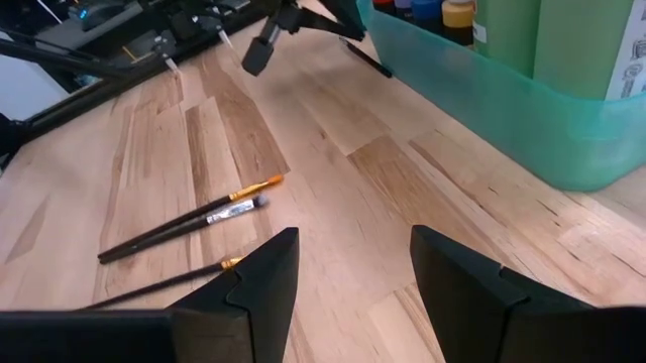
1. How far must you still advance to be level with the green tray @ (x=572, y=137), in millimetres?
52 mm
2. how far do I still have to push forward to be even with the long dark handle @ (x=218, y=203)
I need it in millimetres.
155 mm
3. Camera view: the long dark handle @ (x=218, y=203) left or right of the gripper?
left
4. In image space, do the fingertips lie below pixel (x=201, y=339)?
no
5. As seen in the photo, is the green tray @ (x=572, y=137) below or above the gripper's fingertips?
above
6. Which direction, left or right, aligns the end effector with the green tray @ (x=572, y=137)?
right
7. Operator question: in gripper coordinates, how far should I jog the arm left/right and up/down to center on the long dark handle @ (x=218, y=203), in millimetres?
left by 105 mm; down by 58 mm
